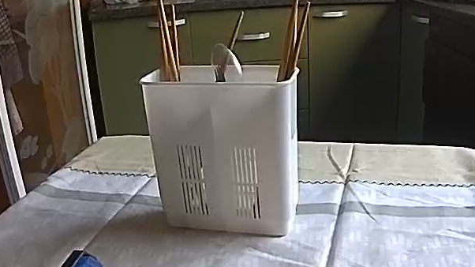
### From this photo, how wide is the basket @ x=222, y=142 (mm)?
~140 millimeters.

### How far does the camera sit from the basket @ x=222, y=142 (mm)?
~438 millimeters.

